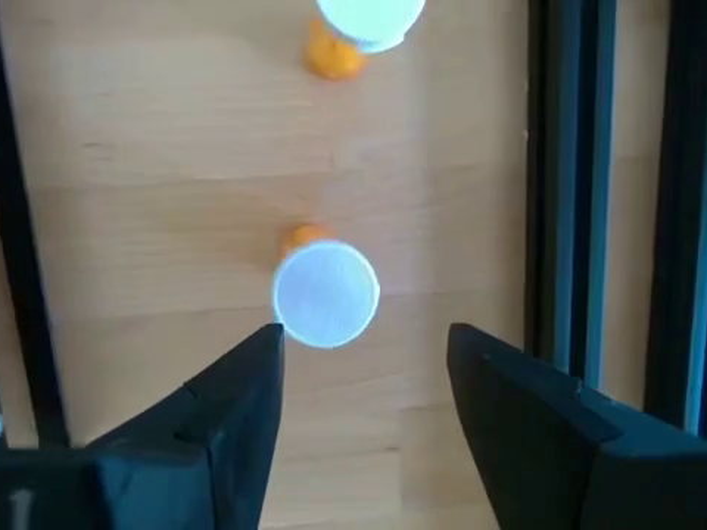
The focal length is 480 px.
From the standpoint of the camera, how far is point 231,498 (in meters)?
0.064

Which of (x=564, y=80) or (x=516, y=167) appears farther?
(x=516, y=167)

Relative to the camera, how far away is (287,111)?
0.559 ft

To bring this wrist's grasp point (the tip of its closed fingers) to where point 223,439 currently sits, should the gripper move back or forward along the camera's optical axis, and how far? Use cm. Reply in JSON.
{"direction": "back", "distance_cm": 5.0}

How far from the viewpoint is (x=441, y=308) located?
0.625 feet

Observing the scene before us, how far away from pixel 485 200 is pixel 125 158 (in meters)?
0.134

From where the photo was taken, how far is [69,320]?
0.555 feet

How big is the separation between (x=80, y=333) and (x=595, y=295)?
192 millimetres

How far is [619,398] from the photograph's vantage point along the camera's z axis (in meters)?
0.205

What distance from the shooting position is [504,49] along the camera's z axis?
177 millimetres

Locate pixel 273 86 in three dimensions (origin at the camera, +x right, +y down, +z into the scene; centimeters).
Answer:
(-2.9, -6.4, 16.8)

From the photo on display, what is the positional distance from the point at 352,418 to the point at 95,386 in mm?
101

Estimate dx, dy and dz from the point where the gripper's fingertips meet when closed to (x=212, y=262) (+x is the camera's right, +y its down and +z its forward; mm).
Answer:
(-58, -19, 65)

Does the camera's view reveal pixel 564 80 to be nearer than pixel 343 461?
Yes

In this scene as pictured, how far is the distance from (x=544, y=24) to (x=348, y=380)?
0.495ft

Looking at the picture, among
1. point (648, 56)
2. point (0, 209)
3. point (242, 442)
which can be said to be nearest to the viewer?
point (242, 442)

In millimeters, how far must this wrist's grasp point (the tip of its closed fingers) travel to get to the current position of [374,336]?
80

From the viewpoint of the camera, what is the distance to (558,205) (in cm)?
17.2

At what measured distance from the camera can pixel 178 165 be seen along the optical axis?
167 mm

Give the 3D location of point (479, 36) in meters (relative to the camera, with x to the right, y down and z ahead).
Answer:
(0.046, -0.084, 0.176)

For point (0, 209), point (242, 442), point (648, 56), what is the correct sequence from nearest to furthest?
point (242, 442)
point (0, 209)
point (648, 56)

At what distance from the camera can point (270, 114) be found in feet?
0.556

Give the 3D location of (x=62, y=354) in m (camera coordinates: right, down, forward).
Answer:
(-0.109, 0.033, 0.171)

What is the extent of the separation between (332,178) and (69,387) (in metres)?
0.127

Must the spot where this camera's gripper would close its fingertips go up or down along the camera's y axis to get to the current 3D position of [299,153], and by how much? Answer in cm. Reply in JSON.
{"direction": "up", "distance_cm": 5.9}

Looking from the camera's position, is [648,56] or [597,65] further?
[648,56]

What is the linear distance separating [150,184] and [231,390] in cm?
12.2
